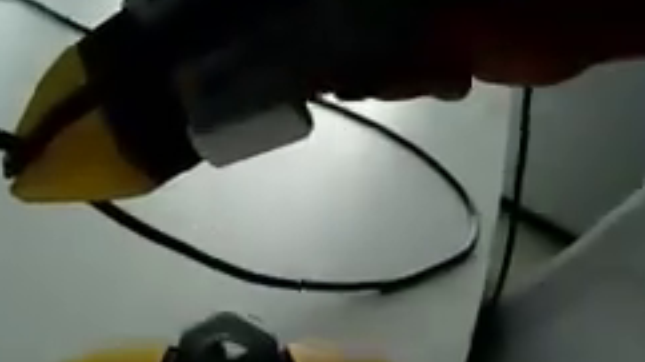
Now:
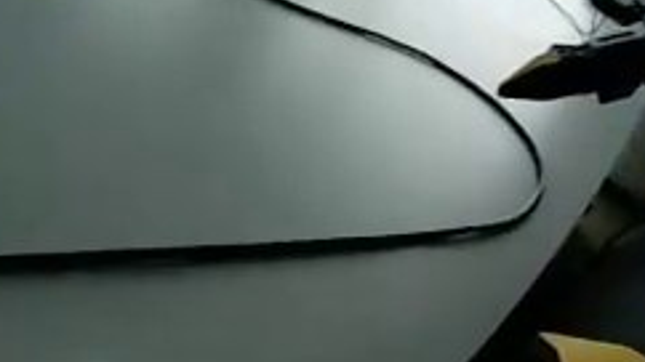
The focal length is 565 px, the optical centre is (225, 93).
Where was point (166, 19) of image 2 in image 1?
[11, 83]
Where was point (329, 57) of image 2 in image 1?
hidden
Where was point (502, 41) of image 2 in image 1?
hidden
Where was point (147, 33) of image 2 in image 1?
out of view
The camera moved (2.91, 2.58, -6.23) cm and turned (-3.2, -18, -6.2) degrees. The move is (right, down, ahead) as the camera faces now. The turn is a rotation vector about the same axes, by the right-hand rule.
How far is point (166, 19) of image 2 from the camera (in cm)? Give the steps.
Same point in image 1: (11, 83)
Lens distortion: too large to triangulate
Depth by eye ≈ 54.4 cm
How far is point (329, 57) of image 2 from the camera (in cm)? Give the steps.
Same point in image 1: hidden, so can't triangulate
Depth by eye ≈ 57.4 cm
